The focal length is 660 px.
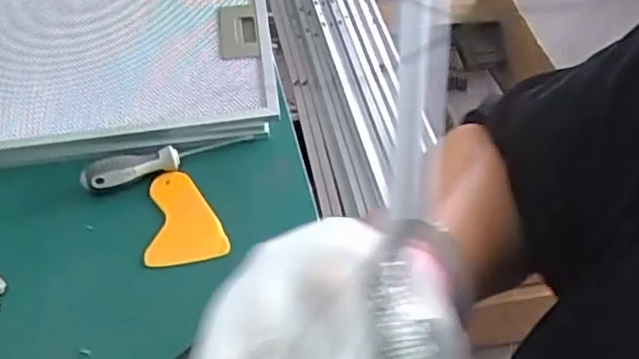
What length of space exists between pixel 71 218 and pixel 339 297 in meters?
0.47

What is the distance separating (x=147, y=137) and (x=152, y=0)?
0.23 metres

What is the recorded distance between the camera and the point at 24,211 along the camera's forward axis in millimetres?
606

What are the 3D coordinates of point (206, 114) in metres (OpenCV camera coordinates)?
(-0.151, -0.086, 0.881)

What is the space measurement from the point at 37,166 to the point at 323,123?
407 mm

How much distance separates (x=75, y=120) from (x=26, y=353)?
41.4 centimetres

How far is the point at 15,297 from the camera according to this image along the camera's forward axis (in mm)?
544

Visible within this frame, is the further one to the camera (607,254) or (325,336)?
(607,254)

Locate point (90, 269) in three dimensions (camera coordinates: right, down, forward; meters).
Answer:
(-0.193, 0.076, 0.557)

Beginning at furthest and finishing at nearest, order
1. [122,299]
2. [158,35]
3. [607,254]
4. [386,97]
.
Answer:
1. [386,97]
2. [158,35]
3. [122,299]
4. [607,254]

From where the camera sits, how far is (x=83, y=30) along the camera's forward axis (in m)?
0.80

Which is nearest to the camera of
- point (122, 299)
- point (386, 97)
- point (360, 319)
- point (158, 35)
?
point (360, 319)

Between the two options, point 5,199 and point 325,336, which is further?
point 5,199

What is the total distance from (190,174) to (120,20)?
0.947ft

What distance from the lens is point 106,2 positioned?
785 mm

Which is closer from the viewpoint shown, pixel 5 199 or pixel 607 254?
pixel 607 254

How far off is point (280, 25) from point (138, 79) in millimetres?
261

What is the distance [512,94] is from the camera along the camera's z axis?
1.353 feet

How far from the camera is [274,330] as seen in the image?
7.51 inches

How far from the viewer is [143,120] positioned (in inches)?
34.59

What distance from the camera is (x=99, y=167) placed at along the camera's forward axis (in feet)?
1.92

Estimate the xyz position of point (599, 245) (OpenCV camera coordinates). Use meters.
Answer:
(0.134, 0.032, 0.315)

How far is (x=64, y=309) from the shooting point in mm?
538
